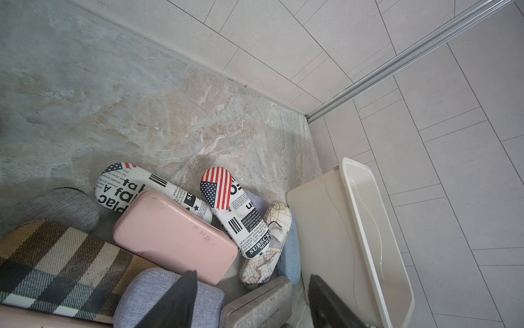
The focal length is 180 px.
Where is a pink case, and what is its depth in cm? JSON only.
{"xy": [157, 230], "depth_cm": 22.3}
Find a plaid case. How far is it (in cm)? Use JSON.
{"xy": [68, 275], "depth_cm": 15.9}
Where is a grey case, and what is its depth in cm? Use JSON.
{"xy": [262, 309], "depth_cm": 27.8}
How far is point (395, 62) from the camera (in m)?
0.574
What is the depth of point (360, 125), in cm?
65.8
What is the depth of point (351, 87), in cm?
66.0
